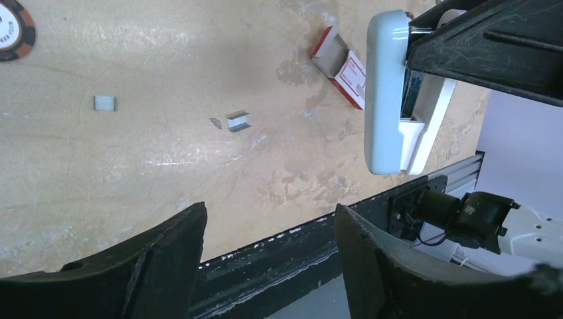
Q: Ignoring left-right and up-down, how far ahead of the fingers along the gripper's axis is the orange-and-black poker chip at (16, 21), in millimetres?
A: Roughly 88 mm
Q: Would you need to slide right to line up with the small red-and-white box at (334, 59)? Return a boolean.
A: True
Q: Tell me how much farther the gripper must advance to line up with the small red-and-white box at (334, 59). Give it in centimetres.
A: Roughly 21.5 cm
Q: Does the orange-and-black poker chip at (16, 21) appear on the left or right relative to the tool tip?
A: Left
